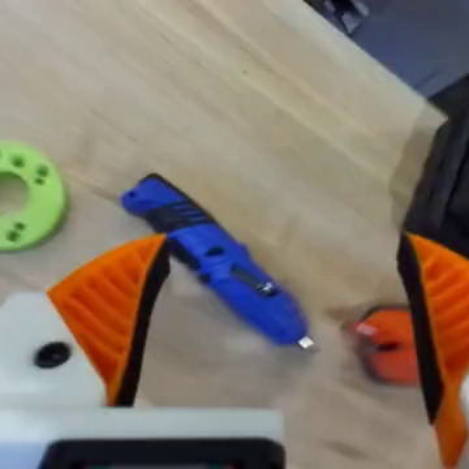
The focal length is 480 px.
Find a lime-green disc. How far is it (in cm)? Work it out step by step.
Position in the image: (8, 232)
Endpoints: (1, 141), (1, 249)
Apparent size = 249 − 141 = 108 px
Actual size ≈ 8.7 cm
Distance from the camera = focal length × actual size / apparent size = 480 × 8.7 / 108 = 38.7 cm
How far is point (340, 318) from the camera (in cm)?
49.9
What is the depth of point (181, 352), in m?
0.43
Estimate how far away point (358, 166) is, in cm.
53.7
